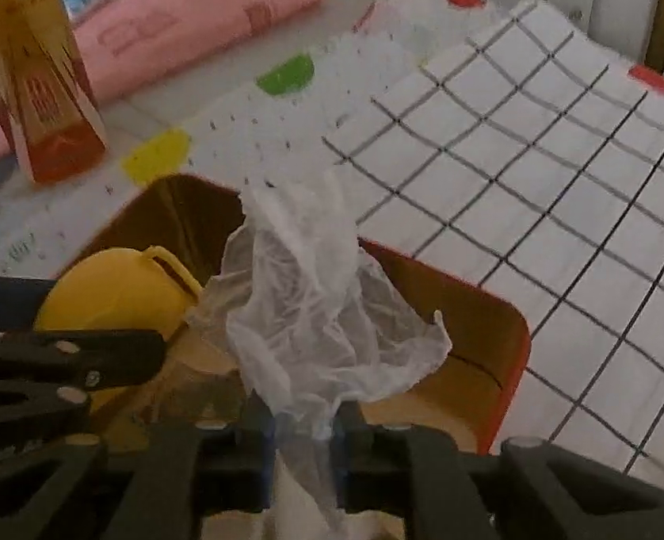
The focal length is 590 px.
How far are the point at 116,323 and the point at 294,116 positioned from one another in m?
0.249

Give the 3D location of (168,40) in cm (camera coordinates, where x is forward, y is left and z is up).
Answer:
(43.5, 13.0, 18.4)

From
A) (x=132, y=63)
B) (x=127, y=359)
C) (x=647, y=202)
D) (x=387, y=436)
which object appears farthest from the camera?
(x=132, y=63)

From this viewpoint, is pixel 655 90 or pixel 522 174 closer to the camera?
pixel 522 174

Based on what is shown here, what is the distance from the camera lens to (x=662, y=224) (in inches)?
12.67

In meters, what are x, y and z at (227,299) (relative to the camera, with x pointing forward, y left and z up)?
(0.156, 0.028, -0.008)

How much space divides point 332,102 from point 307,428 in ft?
1.047

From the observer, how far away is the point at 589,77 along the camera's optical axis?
16.26 inches

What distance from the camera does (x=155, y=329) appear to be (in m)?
0.190

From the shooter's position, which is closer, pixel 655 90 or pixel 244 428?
pixel 244 428

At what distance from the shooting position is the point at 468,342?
9.78 inches

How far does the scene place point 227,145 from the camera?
379mm

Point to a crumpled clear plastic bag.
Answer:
(314, 308)

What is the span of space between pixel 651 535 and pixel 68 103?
36.5 centimetres

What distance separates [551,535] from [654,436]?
0.220 m

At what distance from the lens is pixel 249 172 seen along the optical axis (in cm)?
36.3

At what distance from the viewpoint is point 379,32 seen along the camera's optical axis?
45.7cm

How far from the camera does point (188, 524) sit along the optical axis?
6.6cm
